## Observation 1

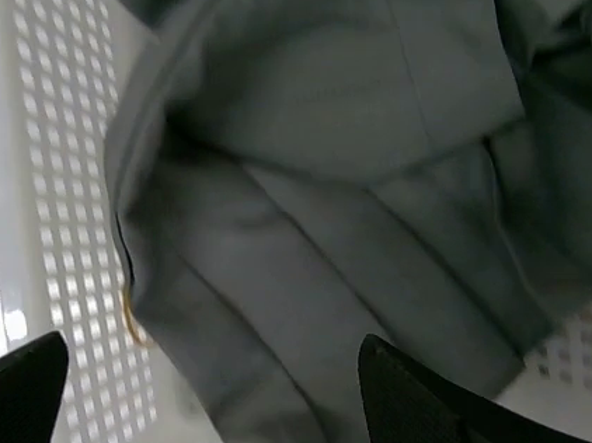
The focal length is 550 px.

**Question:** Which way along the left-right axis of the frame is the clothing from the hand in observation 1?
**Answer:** right

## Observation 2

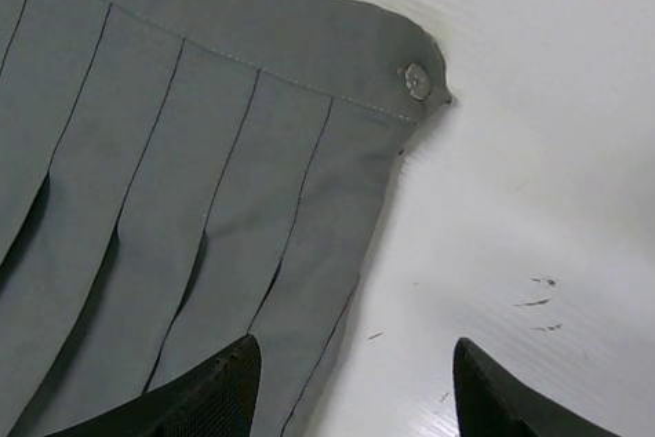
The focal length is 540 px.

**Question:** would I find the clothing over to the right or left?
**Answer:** left

